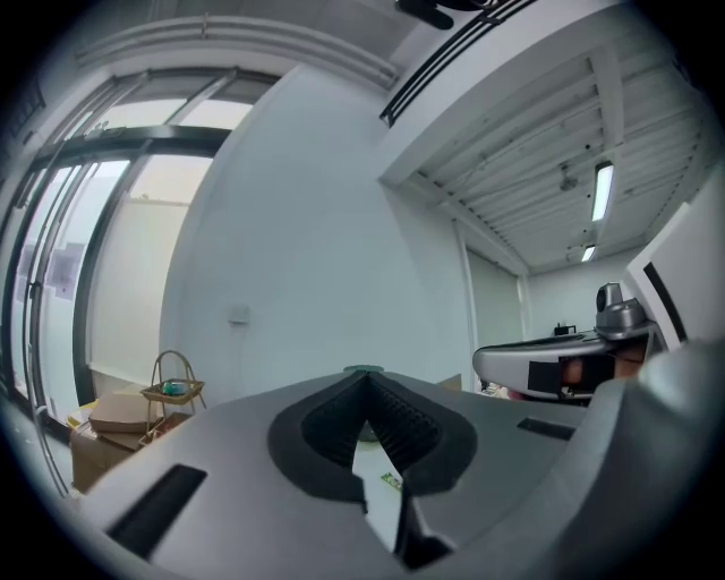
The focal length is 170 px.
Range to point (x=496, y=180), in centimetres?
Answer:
148.3
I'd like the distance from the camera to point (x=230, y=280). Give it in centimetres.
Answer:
68.0
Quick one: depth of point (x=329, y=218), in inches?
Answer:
39.9
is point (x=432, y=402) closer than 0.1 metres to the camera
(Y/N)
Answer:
Y
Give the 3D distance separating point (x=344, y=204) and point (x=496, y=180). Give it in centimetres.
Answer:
180.9
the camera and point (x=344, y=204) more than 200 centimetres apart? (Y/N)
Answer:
N
